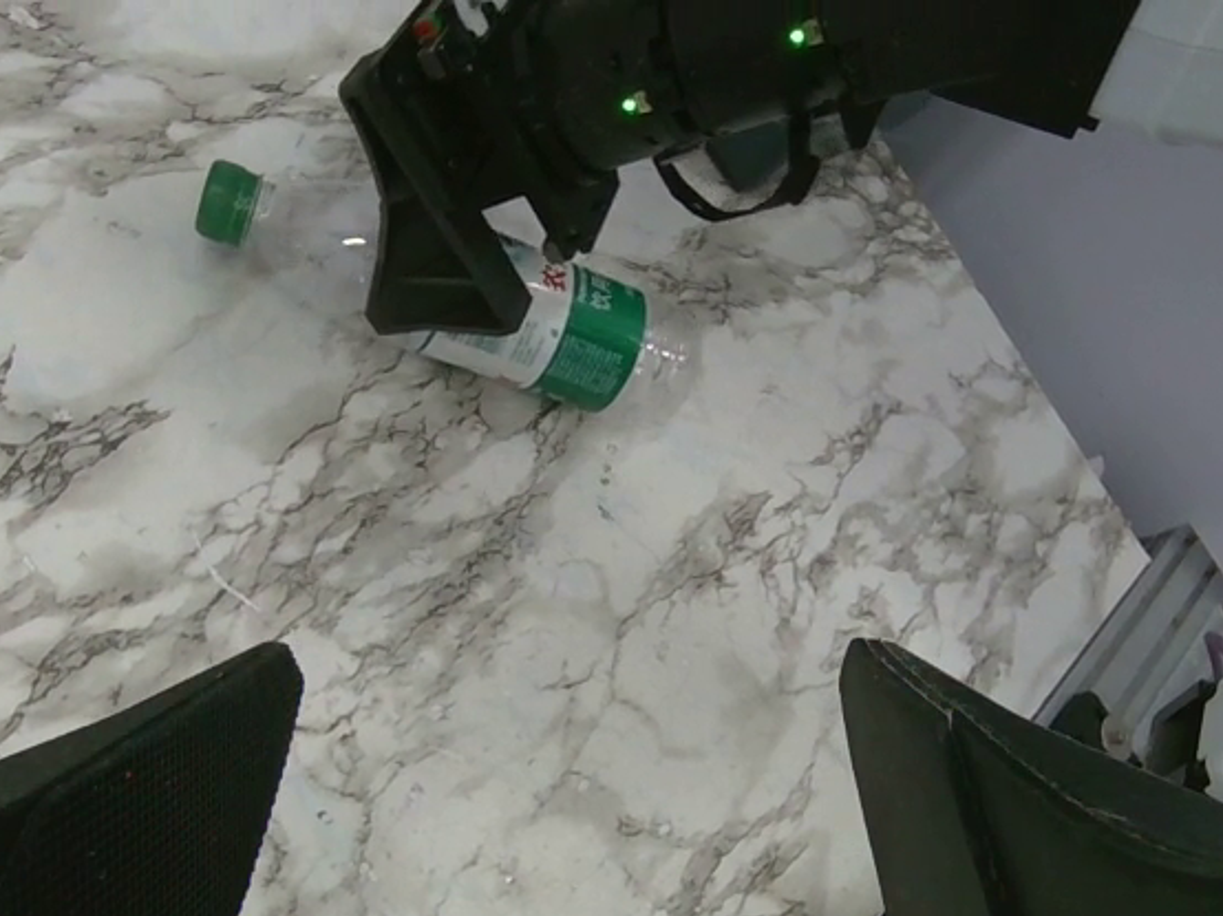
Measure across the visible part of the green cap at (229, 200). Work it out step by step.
Real span ≈ 3.0 cm
Endpoints: (219, 240), (238, 166)
Span in pixels = √((238 − 219)² + (240 − 166)²) = 76 px
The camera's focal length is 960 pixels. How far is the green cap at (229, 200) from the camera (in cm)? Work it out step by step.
Depth = focal length × real span / span in pixels = 960 × 3.0 / 76 = 37.9 cm
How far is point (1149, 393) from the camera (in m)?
0.71
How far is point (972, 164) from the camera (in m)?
0.71
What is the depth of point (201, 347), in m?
0.40
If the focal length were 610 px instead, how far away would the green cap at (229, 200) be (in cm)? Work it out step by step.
Depth = focal length × real span / span in pixels = 610 × 3.0 / 76 = 24.1 cm
